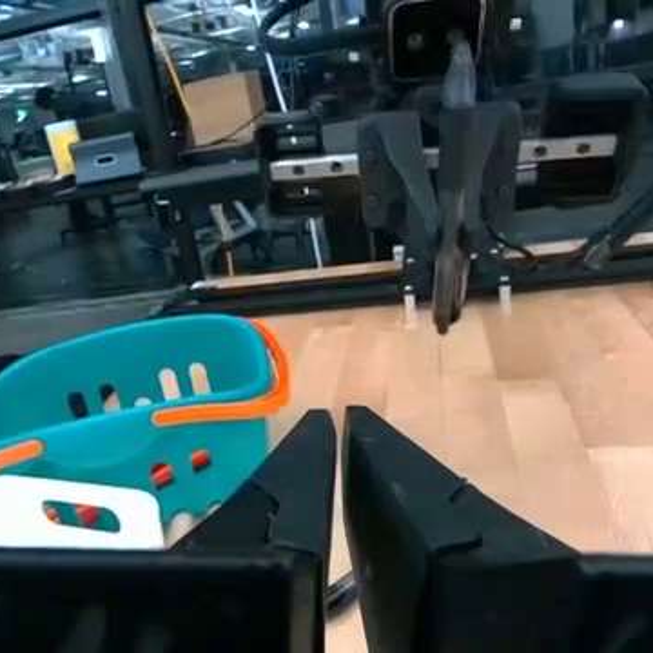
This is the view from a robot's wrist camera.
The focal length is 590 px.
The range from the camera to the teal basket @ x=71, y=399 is 485 millimeters.
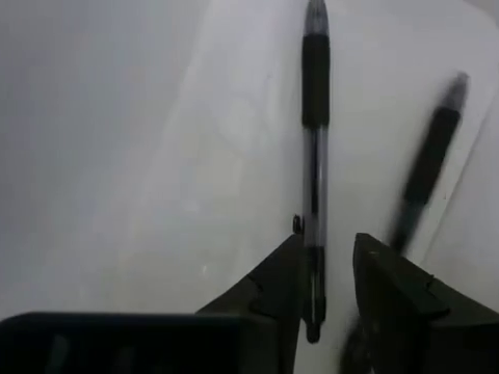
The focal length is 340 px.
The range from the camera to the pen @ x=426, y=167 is 143 millimeters.
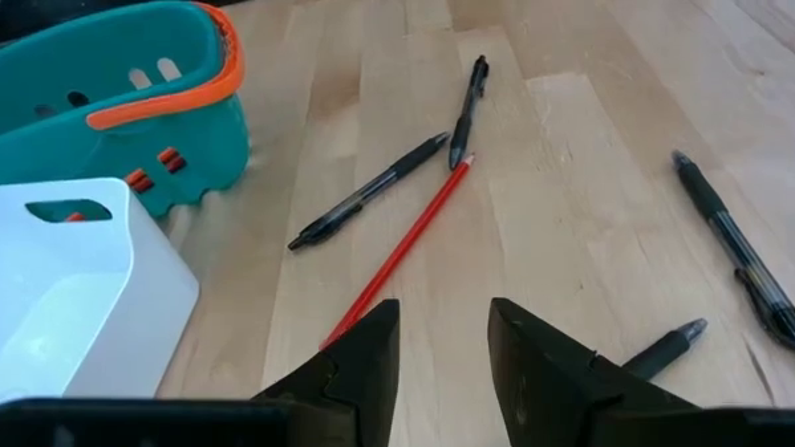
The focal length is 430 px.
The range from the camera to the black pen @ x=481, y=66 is 363 millimeters.
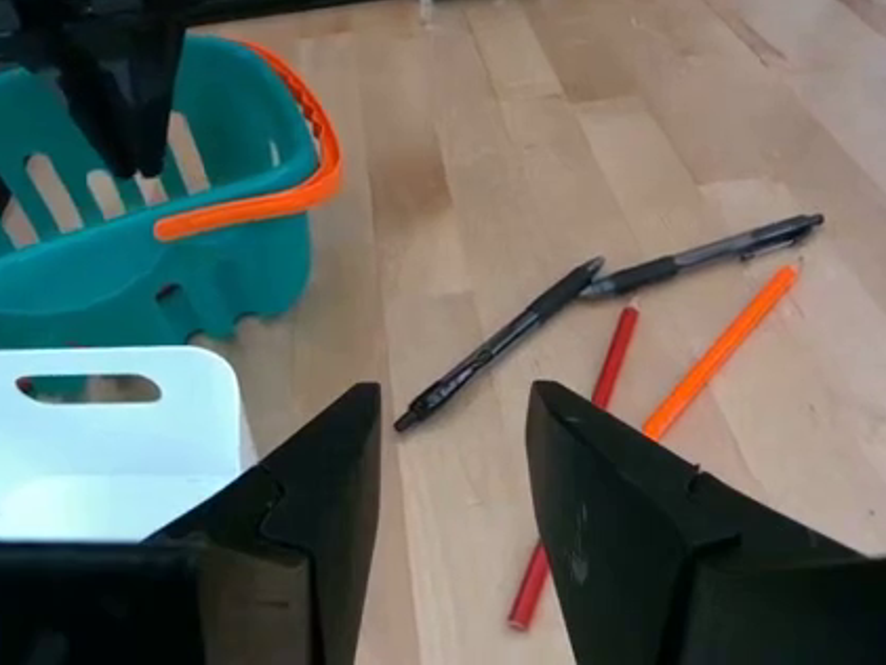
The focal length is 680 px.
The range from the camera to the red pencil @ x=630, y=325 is 326 millimeters.
